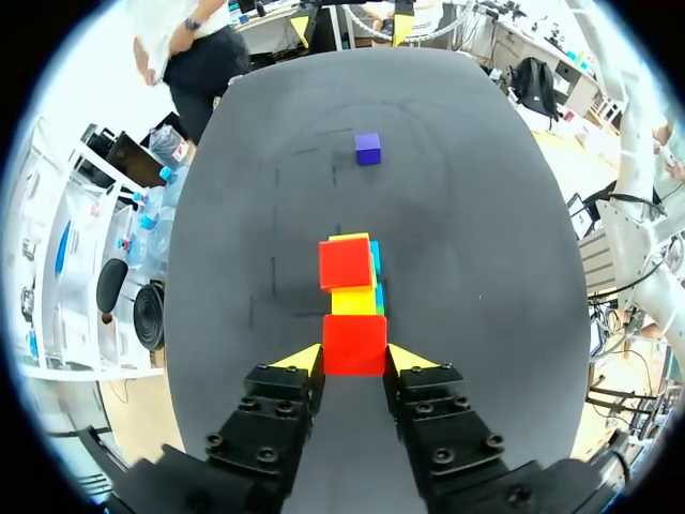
Say whether the spot at pixel (314, 362) is located less than 0.04 m from the camera that shot this.
(A) No (B) Yes
A
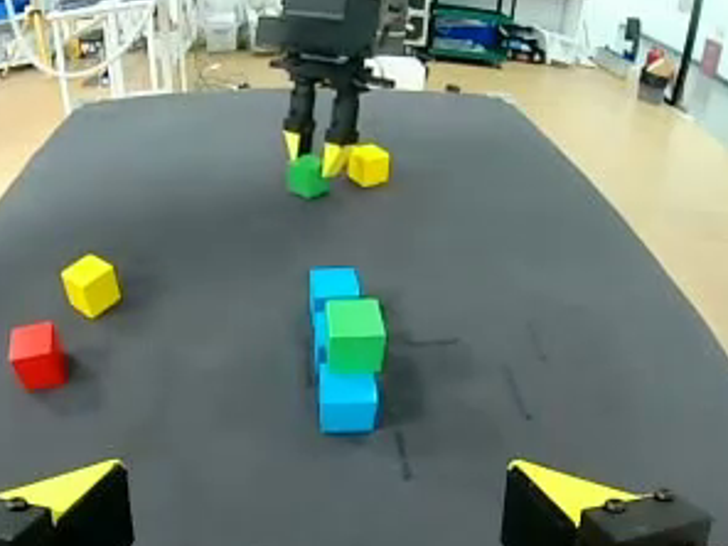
Say whether the blue cubes at (345, 402) is located less than 0.5 m from the camera that shot this.
(A) Yes (B) No
A
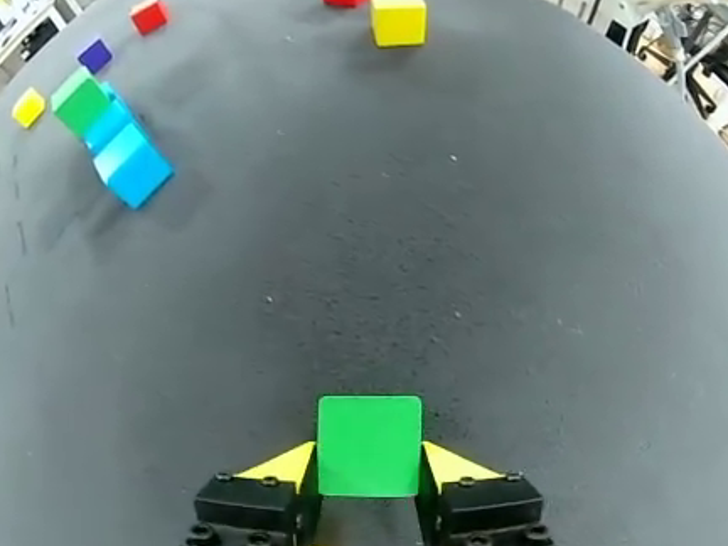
Say whether the blue cubes at (128, 160) is located less than 0.3 m from the camera that shot this.
(A) No (B) Yes
B
